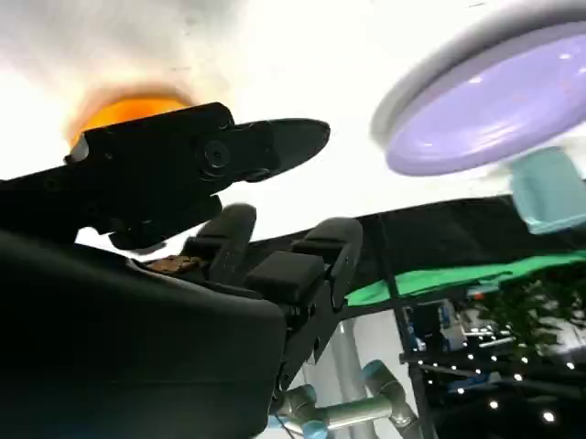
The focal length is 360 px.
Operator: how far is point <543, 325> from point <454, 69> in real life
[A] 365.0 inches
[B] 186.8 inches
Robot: [B]
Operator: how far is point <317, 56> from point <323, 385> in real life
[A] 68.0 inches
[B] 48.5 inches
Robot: [A]
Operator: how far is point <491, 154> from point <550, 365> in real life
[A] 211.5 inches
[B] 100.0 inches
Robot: [A]
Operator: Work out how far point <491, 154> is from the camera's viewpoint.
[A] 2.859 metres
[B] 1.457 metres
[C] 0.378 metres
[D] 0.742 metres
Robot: [C]
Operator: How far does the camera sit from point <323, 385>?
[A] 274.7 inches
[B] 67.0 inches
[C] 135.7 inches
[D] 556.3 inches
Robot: [B]
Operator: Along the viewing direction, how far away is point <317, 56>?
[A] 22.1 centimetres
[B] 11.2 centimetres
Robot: [A]
